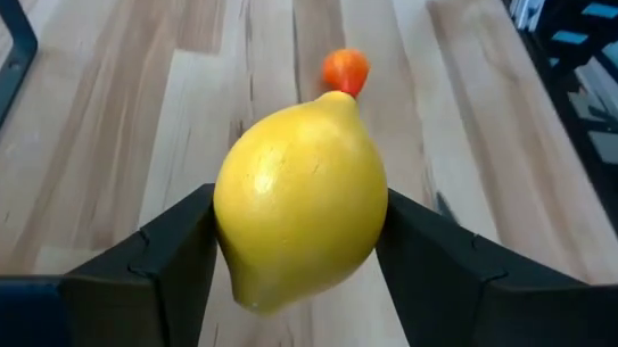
How wide is the pale yellow-green fruit located at [301, 191], so I know how far to open the claw (mm)? Digits only.
44

Can you estimate how far the pale yellow-green fruit located at [301, 191] is from the small orange fruit located at [346, 66] (mm)? Digits only.
188

Which is nearer in depth, the small orange fruit located at [346, 66] or the pale yellow-green fruit located at [301, 191]?
pale yellow-green fruit

